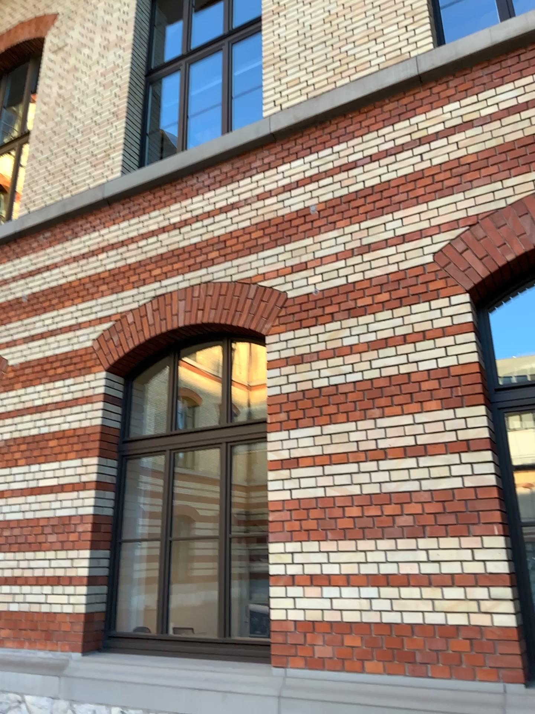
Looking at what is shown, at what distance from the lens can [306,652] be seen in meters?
3.81

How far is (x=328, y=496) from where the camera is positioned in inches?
159

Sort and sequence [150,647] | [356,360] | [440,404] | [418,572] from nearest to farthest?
[418,572], [440,404], [356,360], [150,647]

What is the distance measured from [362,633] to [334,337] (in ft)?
6.50

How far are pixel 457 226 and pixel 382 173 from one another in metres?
0.82

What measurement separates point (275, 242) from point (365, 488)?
2.14 meters

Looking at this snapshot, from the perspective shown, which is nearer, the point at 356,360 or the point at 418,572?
the point at 418,572

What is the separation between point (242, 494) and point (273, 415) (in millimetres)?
751

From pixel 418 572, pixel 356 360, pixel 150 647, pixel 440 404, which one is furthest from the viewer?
pixel 150 647

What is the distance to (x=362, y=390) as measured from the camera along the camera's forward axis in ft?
13.6

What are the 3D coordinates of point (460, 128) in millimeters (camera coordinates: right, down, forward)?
(1436, -1640, 4398)

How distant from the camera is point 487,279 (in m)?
4.01

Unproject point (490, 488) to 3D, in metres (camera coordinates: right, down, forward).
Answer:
(1.34, 0.83, 3.55)

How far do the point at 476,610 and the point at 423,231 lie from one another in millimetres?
2519

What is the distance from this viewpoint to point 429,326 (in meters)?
4.08

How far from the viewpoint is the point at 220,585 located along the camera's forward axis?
4.58 meters

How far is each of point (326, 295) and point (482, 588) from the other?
7.38 feet

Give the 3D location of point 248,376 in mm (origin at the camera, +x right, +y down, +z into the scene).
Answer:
(-153, 225, 4926)

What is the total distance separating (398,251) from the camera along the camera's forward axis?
436cm

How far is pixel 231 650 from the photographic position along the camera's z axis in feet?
14.2

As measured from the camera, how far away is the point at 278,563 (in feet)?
13.3

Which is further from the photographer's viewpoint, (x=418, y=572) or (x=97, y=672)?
(x=97, y=672)

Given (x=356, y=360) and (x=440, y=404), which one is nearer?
(x=440, y=404)
